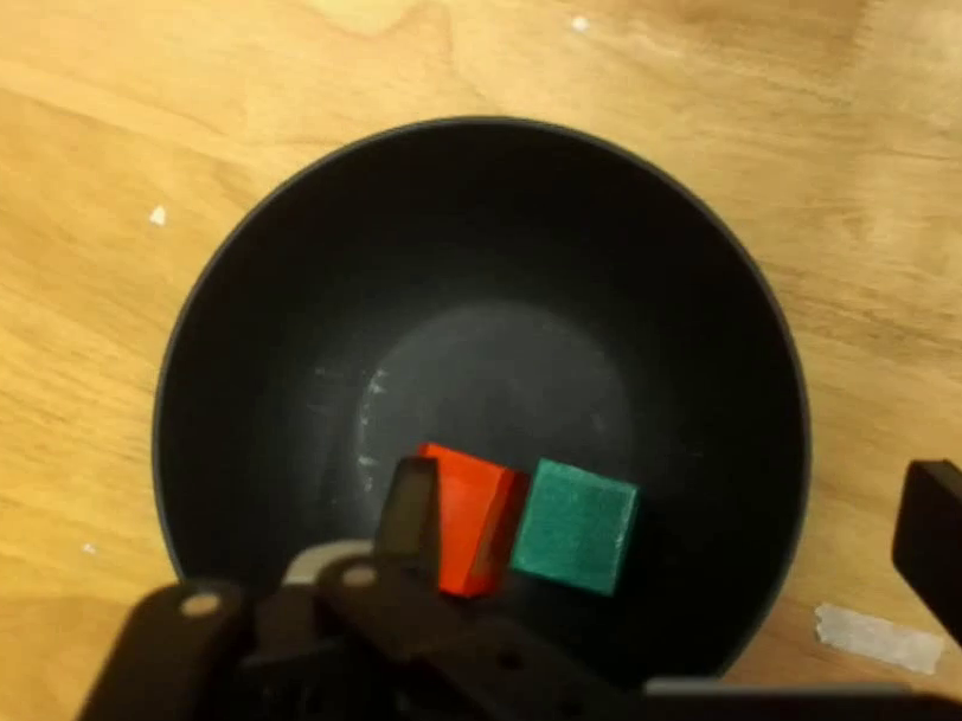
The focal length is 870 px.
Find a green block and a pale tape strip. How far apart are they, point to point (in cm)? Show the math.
Green block: pixel (577, 526), depth ≈ 26.1 cm
Pale tape strip: pixel (878, 638), depth ≈ 27.3 cm
Gap in the image plane ≈ 10.2 cm
Depth gap = 27.3 - 26.1 = 1.2 cm
Total distance = √(gap in the image plane² + depth gap²) = √(10.2² + 1.2²) = 10.3 cm
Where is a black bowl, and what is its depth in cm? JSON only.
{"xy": [492, 225], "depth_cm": 26.5}
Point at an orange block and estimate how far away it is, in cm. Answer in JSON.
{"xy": [474, 520], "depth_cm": 25.2}
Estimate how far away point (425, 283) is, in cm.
28.1
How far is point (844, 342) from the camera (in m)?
0.276
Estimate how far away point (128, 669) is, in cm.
9.5
